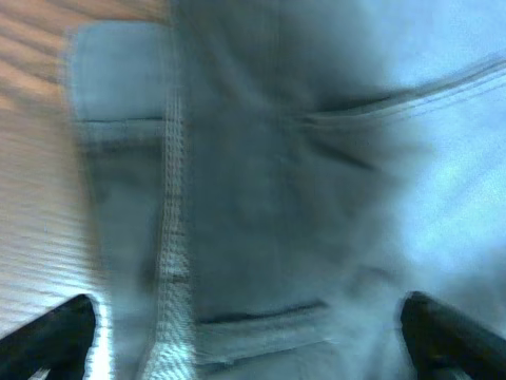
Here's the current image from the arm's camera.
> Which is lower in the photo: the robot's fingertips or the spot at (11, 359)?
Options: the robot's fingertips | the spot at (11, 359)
the spot at (11, 359)
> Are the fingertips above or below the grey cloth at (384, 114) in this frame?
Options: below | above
below
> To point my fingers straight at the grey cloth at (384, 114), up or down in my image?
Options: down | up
up
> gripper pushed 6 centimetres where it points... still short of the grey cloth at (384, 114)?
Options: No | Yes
Yes
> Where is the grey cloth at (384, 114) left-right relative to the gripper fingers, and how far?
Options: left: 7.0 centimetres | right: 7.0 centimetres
right: 7.0 centimetres
